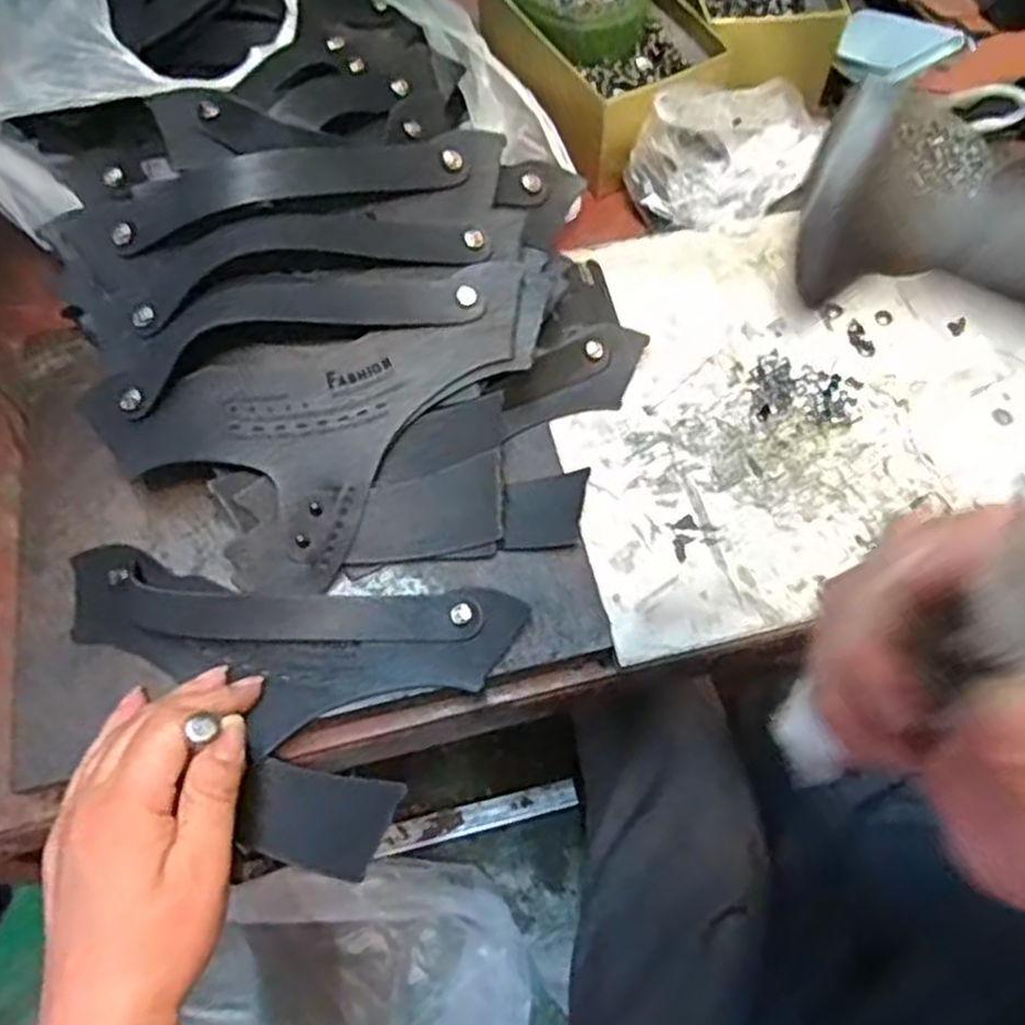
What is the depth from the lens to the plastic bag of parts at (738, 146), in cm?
57.9
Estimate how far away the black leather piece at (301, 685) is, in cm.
41.0
